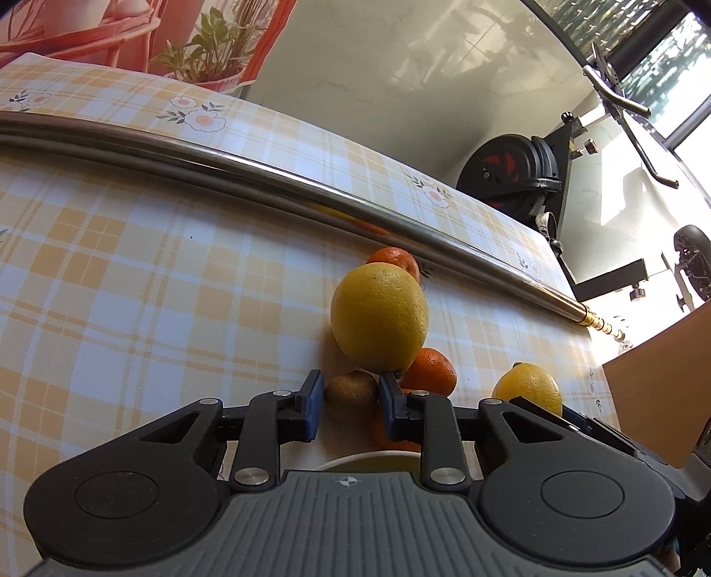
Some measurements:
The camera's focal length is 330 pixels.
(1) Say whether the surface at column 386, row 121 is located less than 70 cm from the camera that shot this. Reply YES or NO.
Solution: NO.
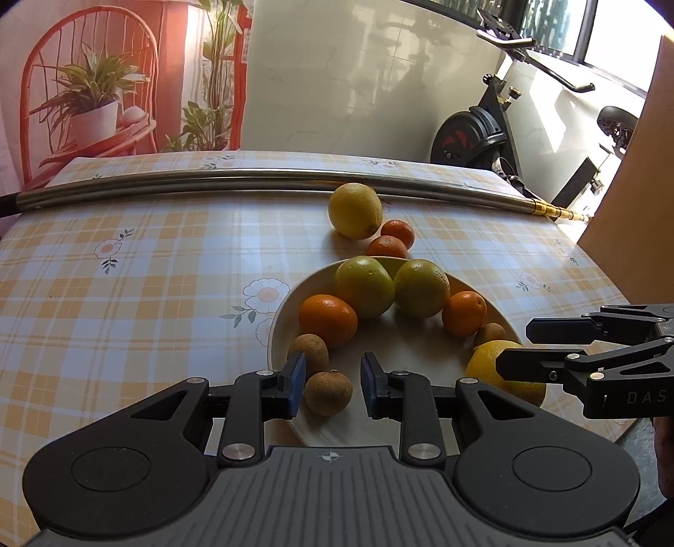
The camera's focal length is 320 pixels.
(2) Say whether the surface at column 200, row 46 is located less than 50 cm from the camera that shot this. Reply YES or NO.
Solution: NO.
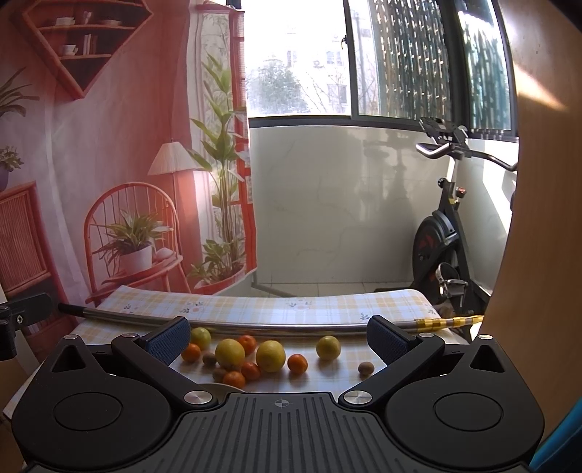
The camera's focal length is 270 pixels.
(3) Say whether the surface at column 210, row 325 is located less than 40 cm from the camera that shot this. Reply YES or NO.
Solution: NO.
